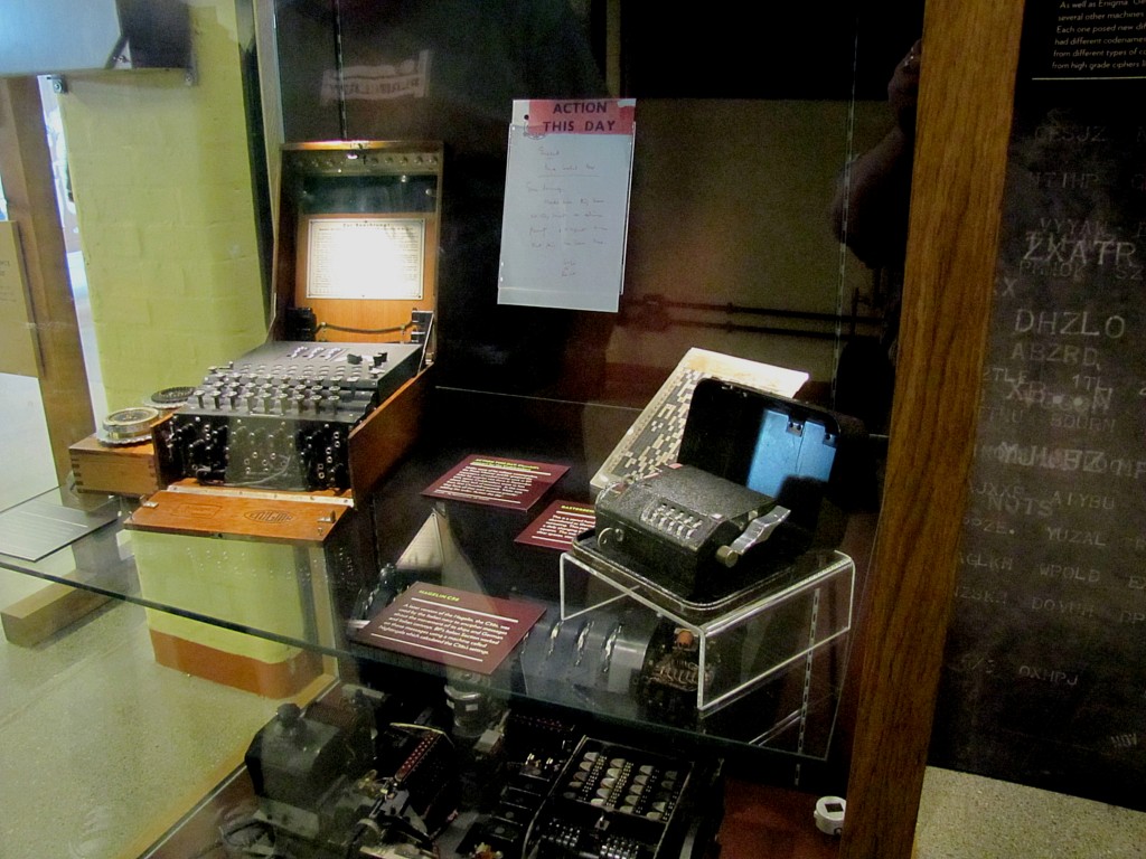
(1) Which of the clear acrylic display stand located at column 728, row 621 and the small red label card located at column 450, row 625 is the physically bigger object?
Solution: The clear acrylic display stand wins.
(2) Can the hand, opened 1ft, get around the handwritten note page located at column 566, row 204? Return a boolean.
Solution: true
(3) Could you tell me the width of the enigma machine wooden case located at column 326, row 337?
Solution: 0.7ft wide.
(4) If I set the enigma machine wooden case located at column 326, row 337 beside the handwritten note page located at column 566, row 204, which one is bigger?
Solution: The enigma machine wooden case is physically larger.
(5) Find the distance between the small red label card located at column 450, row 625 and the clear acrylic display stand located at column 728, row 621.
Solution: Estimated: 1.0ft.
